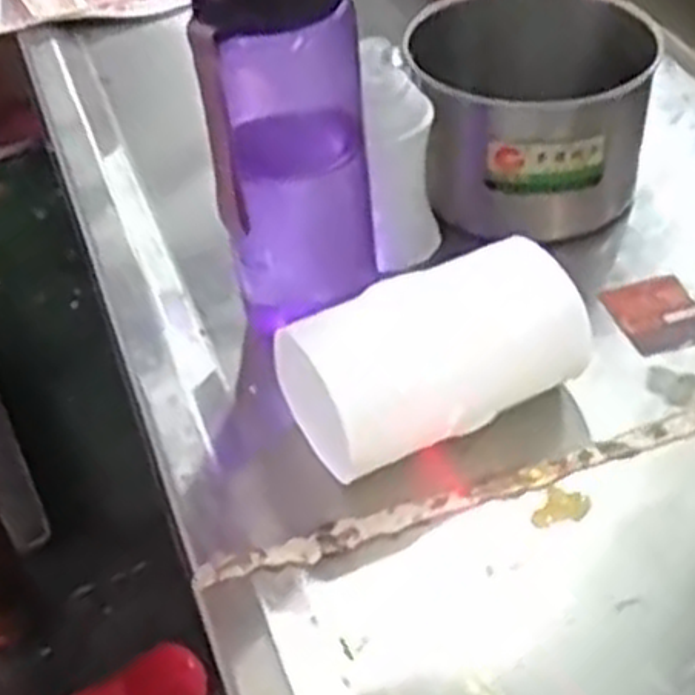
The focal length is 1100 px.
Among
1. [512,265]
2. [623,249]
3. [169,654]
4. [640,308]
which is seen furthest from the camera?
[169,654]

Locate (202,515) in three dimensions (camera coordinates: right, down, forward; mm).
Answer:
(-66, 77, 504)

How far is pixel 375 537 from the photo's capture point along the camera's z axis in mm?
476

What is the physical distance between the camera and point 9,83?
1259mm

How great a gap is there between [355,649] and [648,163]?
0.391 m

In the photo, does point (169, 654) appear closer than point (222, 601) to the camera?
No

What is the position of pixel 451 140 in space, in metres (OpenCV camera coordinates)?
(0.056, -0.112, 0.601)

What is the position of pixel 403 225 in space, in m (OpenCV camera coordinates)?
(0.030, -0.065, 0.594)

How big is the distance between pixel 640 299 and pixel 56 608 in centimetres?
81.6

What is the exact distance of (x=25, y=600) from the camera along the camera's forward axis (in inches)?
46.72

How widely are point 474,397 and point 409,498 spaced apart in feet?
0.181

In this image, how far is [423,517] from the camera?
0.482m

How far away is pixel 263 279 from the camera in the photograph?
0.570m

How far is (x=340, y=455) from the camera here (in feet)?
1.567

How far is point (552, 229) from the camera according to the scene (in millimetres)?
631

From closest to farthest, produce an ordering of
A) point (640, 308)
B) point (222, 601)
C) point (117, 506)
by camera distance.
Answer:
point (222, 601) → point (640, 308) → point (117, 506)

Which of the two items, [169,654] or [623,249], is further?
[169,654]

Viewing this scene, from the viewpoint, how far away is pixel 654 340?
55.8cm

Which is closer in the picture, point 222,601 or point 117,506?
point 222,601

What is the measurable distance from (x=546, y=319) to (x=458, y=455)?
78 mm

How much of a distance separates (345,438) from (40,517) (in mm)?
872

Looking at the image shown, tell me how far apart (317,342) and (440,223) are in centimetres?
17.5

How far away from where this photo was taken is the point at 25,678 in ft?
3.673
